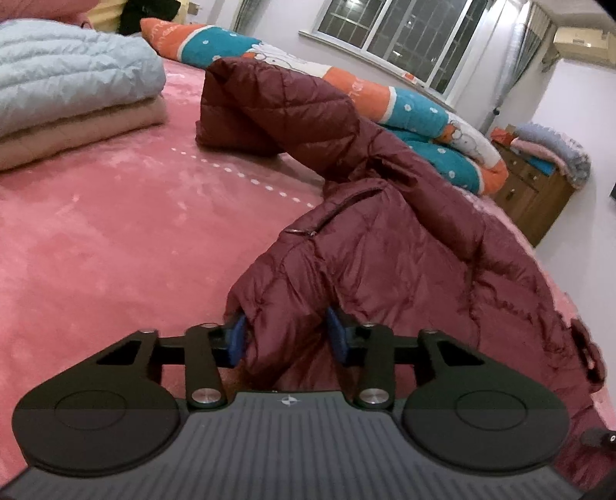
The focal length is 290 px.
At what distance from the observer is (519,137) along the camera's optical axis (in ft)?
4.567

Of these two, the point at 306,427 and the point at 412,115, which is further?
the point at 412,115

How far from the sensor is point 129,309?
0.457ft

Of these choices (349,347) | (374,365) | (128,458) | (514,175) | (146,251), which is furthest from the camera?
(514,175)

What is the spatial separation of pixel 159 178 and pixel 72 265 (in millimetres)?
137

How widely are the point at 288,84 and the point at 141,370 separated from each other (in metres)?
0.291

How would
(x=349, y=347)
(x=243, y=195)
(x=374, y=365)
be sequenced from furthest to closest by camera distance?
1. (x=243, y=195)
2. (x=349, y=347)
3. (x=374, y=365)

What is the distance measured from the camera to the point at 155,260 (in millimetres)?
175

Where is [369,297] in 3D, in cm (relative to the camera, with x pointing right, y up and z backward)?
(4.6, -3.2, -16.4)

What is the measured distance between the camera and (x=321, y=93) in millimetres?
284

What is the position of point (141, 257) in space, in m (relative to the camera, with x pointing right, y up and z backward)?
(-0.101, -0.009, -0.171)

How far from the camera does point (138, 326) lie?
0.134 meters

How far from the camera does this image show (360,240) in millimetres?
199

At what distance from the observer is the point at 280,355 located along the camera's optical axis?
0.408 feet

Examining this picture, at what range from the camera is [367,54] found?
1868 millimetres

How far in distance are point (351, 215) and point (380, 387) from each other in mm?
160

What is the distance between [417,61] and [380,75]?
40.5 centimetres

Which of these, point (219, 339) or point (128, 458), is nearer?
point (128, 458)

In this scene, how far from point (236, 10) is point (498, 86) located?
2.196m

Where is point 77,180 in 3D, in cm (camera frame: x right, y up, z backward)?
(-19.3, 5.6, -19.9)

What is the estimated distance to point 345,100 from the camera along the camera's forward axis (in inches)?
11.66

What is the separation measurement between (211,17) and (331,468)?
2492 millimetres

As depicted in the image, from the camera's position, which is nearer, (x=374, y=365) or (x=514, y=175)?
(x=374, y=365)
